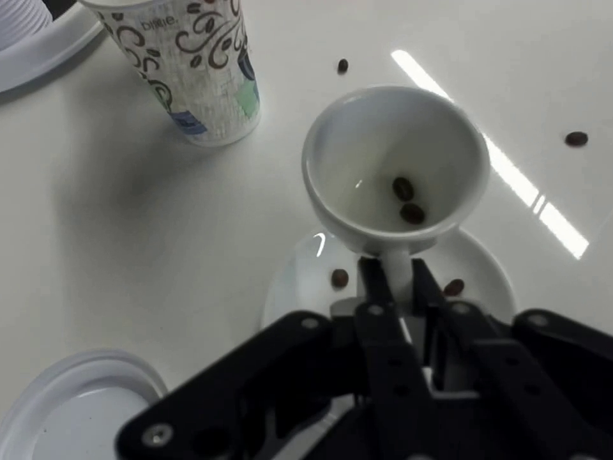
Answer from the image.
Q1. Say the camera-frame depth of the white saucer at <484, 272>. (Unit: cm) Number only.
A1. 23.2

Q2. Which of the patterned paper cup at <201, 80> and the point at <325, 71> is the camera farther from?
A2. point at <325, 71>

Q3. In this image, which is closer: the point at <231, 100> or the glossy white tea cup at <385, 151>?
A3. glossy white tea cup at <385, 151>

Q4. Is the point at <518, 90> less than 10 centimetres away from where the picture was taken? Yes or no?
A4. No

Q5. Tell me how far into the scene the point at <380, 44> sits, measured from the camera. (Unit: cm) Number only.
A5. 35.9

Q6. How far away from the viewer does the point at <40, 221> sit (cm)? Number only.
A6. 32.7

